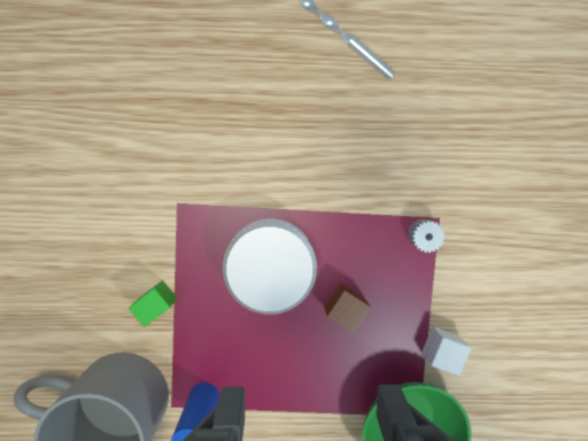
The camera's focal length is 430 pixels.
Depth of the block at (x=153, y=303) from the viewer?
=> Approx. 39.1 centimetres
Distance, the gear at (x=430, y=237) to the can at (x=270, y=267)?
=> Approx. 15.4 centimetres
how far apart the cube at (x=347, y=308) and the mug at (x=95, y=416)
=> Approx. 27.4 centimetres
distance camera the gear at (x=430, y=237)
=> Approx. 41.0 centimetres
